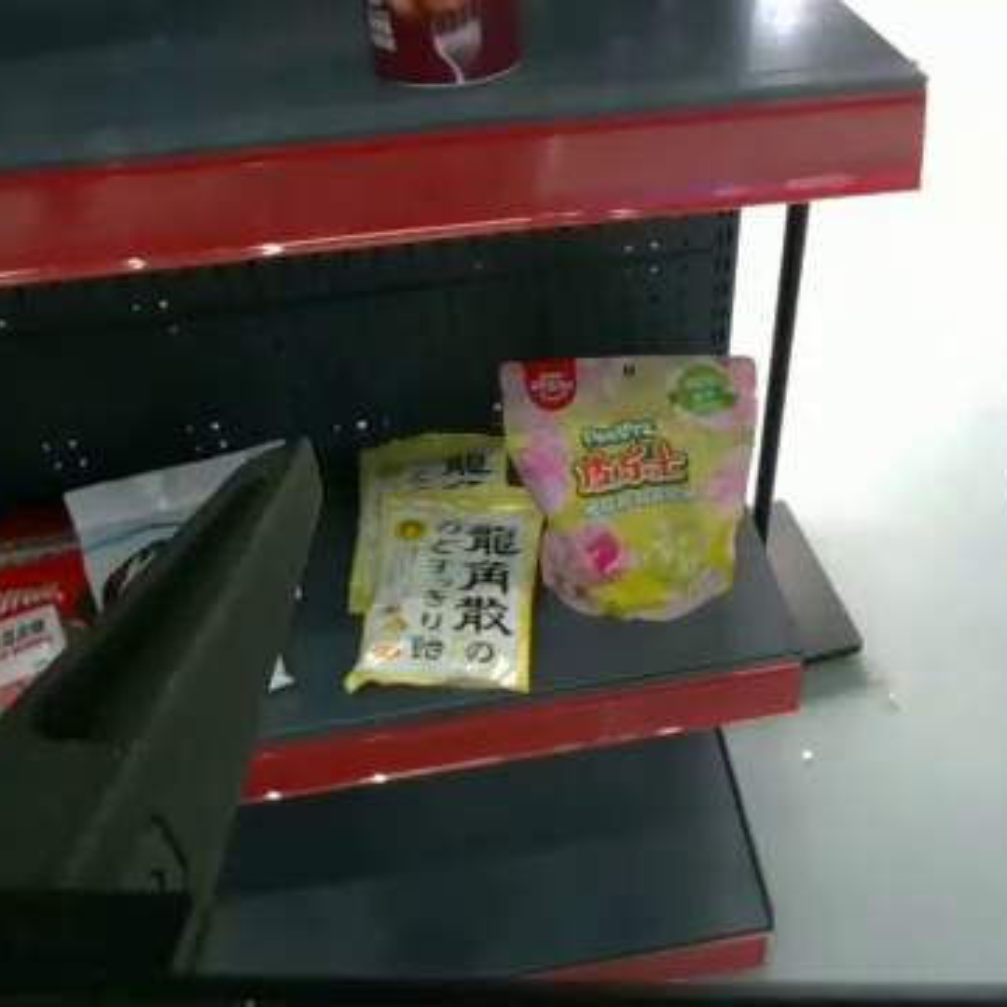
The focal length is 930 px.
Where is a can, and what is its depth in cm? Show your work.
Pixel: (451, 57)
Edges: (373, 43), (518, 43)
Apparent span = 518 - 373 = 145 px
Actual span ≈ 5.9 cm
Depth = focal length * actual span / apparent span = 930 * 5.9 / 145 = 37.8 cm
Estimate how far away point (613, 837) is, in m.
1.023
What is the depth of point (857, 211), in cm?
215.3
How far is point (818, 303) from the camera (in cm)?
193.2
